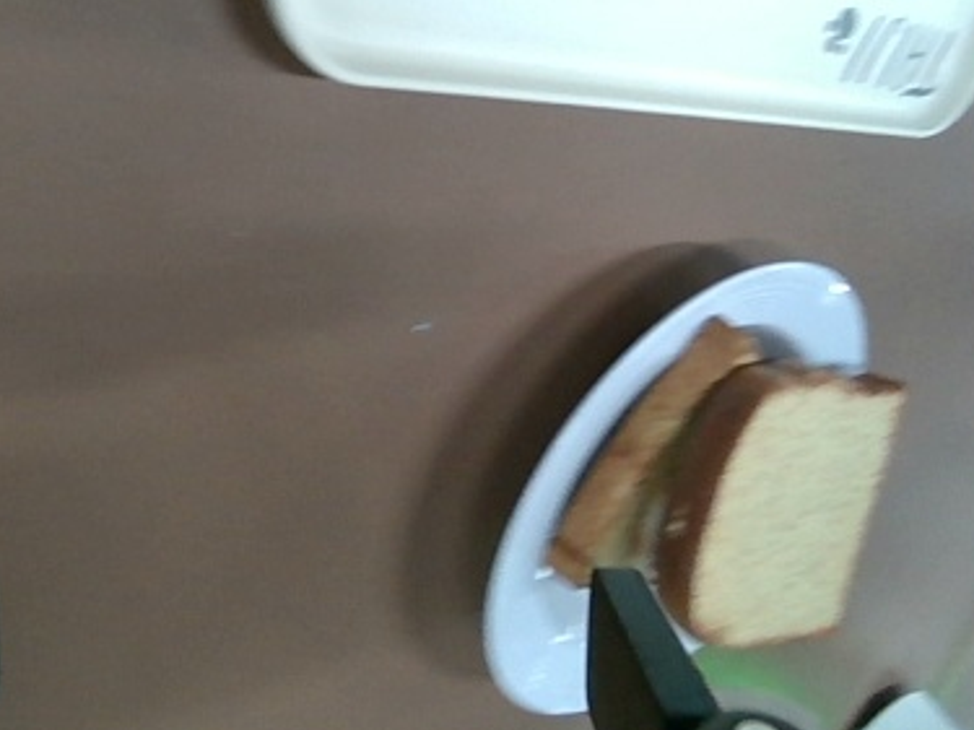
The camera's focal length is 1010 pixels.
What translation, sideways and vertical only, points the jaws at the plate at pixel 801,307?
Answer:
Translate 19.0 cm right and 1.3 cm up.
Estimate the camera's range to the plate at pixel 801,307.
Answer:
It's roughly 40.7 cm from the lens.
